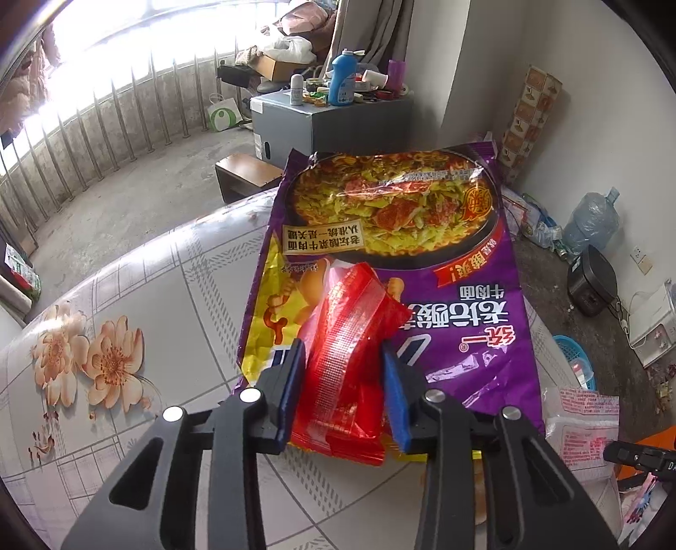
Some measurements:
Operator: what depth is the red foil wrapper @ x=355, y=334 at
Robot: That's 0.107 m.
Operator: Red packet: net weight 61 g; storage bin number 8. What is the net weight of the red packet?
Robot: 61 g
Operator: Tell me the distance between the camera and the large purple noodle bag @ x=423, y=236.
Robot: I'd estimate 0.176 m.
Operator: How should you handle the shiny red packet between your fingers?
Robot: Grip it gently but securely so that the thin packaging doesn't tear or slip.
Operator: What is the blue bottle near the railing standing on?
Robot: The grey cabinet
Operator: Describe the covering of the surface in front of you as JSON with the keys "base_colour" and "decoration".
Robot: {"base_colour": "white", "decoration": "orange flowers and grey line patterns"}
